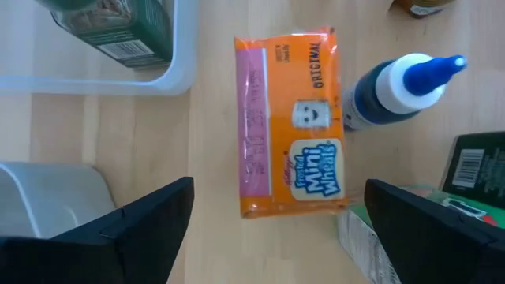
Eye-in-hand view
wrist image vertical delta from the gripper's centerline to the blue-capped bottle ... up by 4.0 centimeters
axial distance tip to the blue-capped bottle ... 2.5 centimeters
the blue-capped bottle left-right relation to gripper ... right
